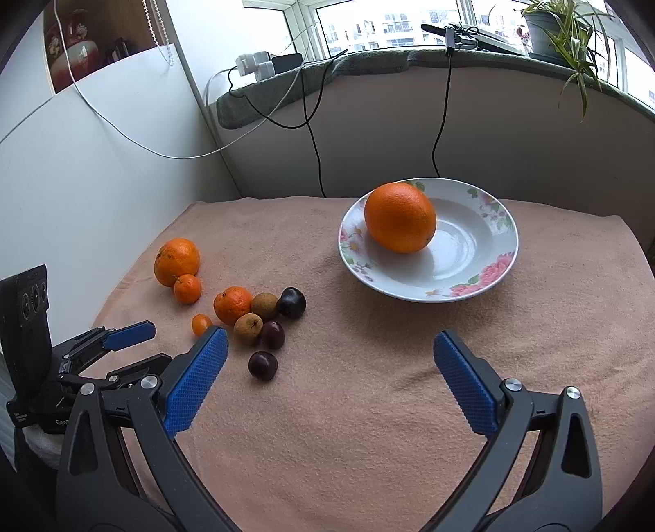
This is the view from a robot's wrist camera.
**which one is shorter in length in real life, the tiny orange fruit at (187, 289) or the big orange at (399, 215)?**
the tiny orange fruit

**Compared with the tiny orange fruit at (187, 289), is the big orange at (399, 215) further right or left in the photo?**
right

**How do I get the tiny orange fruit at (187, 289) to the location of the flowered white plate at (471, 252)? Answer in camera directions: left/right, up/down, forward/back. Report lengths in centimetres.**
right 31.0 cm, up 4.3 cm, back 5.1 cm

